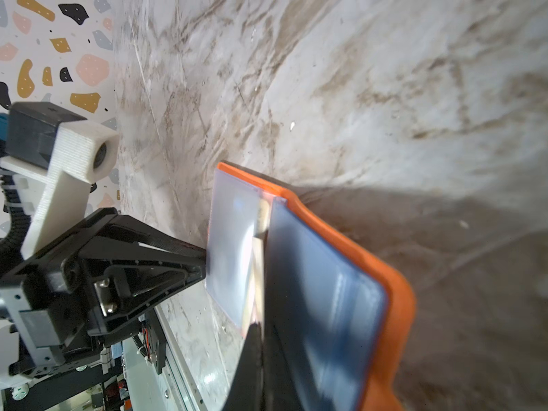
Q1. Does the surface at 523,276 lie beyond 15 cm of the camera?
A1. No

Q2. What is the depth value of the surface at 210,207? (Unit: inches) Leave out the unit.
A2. 7.3

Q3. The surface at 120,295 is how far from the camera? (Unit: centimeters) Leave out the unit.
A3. 16.3

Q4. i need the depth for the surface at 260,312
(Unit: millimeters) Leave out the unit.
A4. 96

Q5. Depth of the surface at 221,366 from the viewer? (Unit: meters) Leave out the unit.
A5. 0.199

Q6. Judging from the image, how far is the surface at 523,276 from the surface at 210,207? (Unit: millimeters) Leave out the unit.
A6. 170

